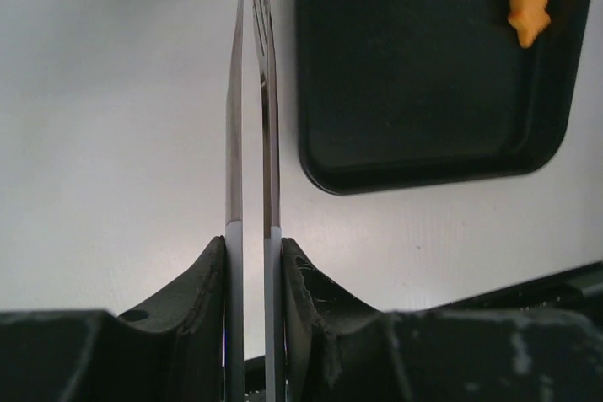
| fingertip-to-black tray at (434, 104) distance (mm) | 234 |
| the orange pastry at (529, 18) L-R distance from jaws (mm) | 217 right |
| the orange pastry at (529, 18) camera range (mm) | 285 |
